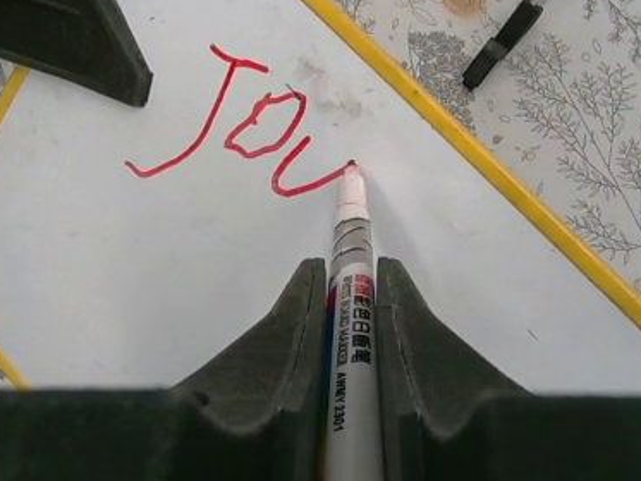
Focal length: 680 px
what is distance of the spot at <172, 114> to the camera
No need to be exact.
232 mm
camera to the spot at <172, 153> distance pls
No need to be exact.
235 mm
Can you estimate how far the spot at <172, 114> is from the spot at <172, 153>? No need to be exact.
14 mm
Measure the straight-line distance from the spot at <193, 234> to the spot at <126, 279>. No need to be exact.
36 mm
